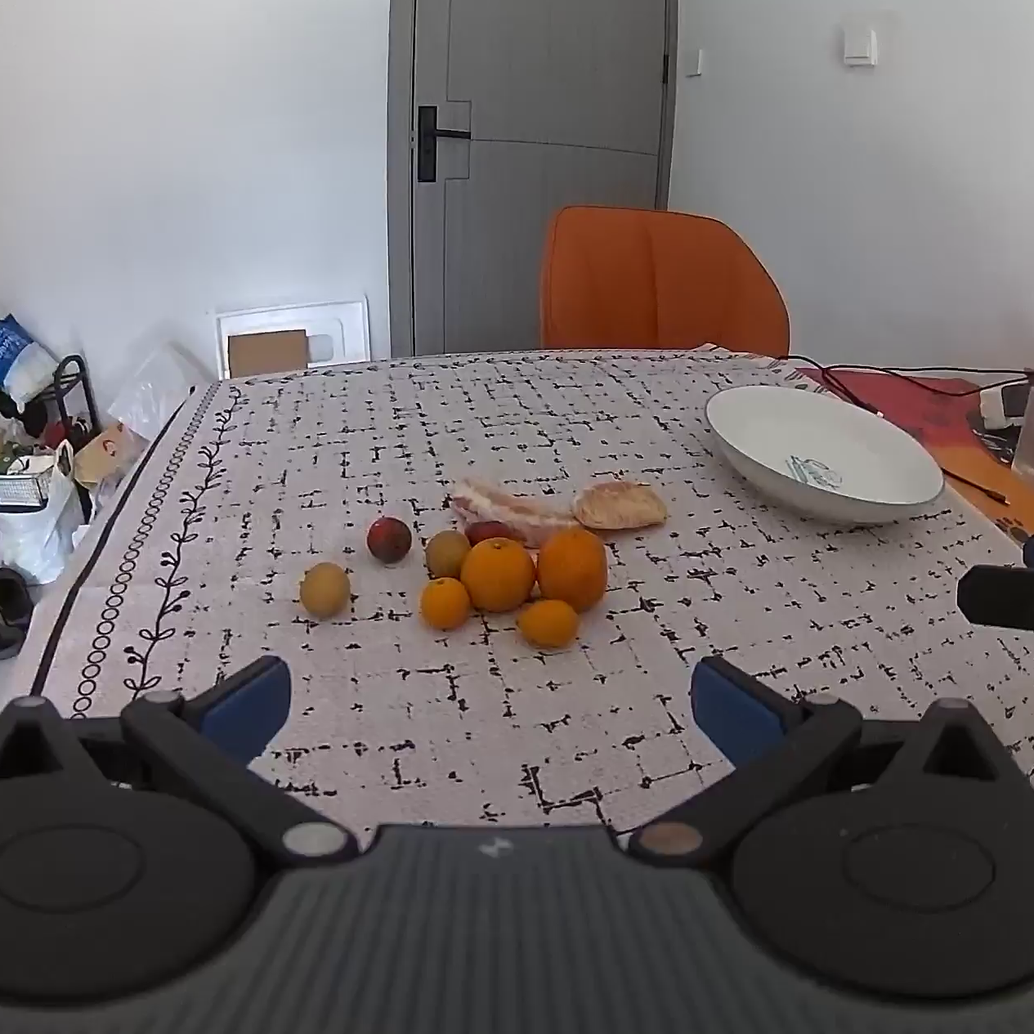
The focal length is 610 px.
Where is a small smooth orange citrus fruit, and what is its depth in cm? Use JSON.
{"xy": [498, 575], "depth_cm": 30.3}
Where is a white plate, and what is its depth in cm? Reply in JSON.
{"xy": [825, 456], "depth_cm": 47.2}
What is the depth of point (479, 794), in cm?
22.3
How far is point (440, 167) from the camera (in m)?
1.57
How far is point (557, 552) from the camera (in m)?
0.31
